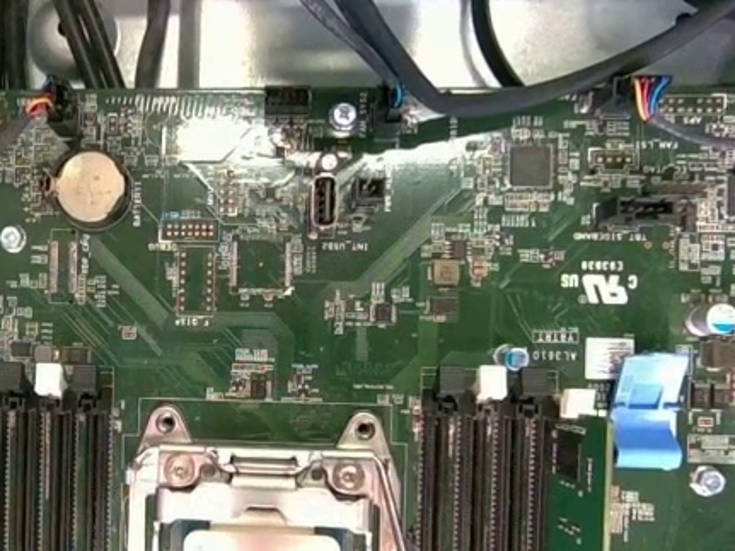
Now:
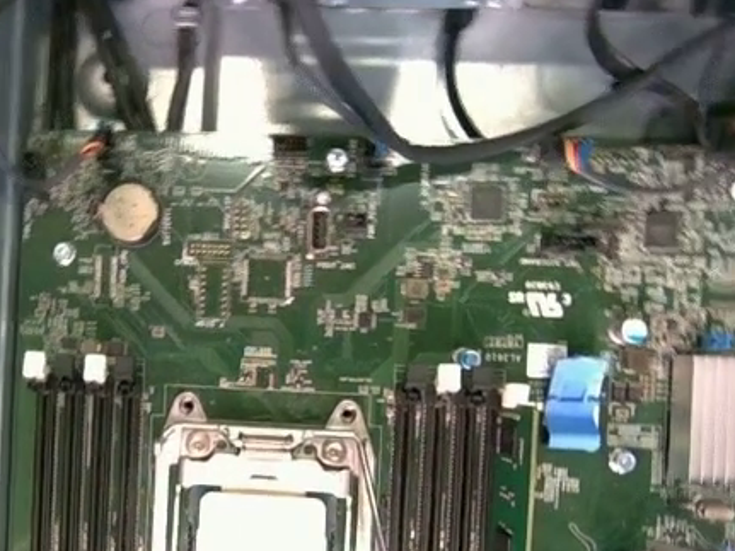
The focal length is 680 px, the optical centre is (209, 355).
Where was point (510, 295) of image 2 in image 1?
[563, 279]
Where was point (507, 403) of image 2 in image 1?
[567, 413]
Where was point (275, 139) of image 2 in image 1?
[267, 92]
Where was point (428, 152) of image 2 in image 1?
[461, 101]
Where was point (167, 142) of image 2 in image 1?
[136, 101]
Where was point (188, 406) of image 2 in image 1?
[168, 424]
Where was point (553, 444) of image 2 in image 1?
[621, 462]
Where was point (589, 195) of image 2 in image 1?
[656, 152]
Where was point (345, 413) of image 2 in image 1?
[361, 428]
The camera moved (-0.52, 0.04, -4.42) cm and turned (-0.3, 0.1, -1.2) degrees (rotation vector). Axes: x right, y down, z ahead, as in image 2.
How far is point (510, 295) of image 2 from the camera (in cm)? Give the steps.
In image 1: (563, 279)
Lens distortion: small
With the camera's turn undone = (563, 279) rotated by (0.3, -0.1, 1.2) degrees = (563, 283)
Parallax in x = 563 − 510 = 53 px
Pixels from centre = 563 − 209 = 354 px
Depth = (focal length × move right − pixels from centre × move ahead) ÷ parallax = (680 × (-0.52) − 354 × (-4.42)) ÷ 53 = (-353.6 − (-1564.68)) ÷ 53 = 1211.08 ÷ 53 = 22.9 cm
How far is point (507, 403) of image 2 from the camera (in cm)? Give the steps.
In image 1: (567, 413)
Lens distortion: small
With the camera's turn undone = (567, 413) rotated by (0.3, -0.1, 1.2) degrees = (564, 417)
Parallax in x = 564 − 507 = 57 px
Pixels from centre = 564 − 209 = 355 px
Depth = (focal length × move right − pixels from centre × move ahead) ÷ parallax = (680 × (-0.52) − 355 × (-4.42)) ÷ 57 = (-353.6 − (-1569.1)) ÷ 57 = 1215.5 ÷ 57 = 21.3 cm
